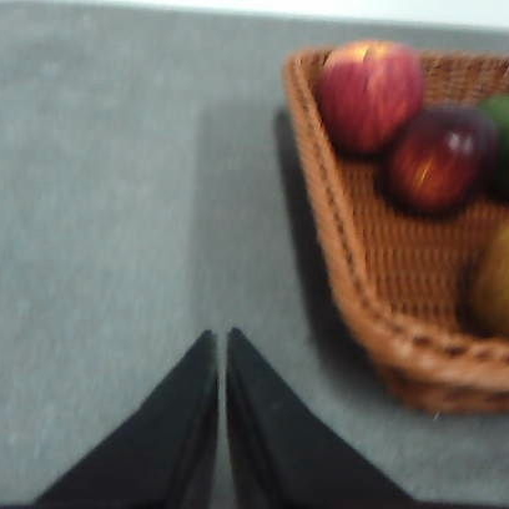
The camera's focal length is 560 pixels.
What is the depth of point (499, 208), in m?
0.351
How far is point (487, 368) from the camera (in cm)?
18.4
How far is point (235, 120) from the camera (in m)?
0.451
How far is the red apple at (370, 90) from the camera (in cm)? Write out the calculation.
True size ~ 7.4 cm
Edges: (370, 41), (370, 154)
Size in the image = 154 - 41 = 113 px
Depth = focal length * true size / size in the image = 560 * 7.4 / 113 = 36.7 cm
